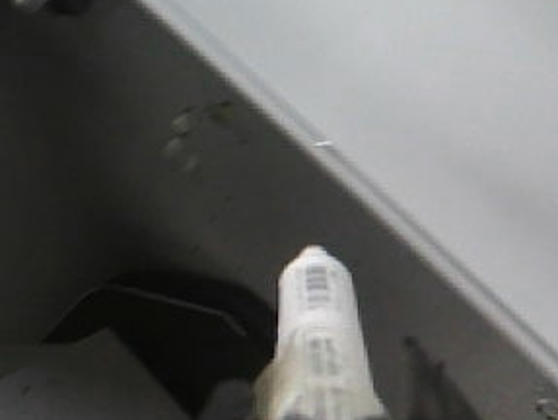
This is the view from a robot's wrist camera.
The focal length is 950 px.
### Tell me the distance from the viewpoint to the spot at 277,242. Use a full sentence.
In camera coordinates, the spot at 277,242 has a depth of 115.2 cm.

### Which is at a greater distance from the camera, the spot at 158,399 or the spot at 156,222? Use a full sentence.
From the camera's viewpoint, the farther of the spot at 158,399 and the spot at 156,222 is the spot at 156,222.

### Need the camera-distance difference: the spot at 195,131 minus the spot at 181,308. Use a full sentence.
Compared with the spot at 181,308, the spot at 195,131 is farther from the lens by 18.5 cm.

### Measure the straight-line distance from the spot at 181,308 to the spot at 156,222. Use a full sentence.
Going straight from the spot at 181,308 to the spot at 156,222 covers 21.4 cm.

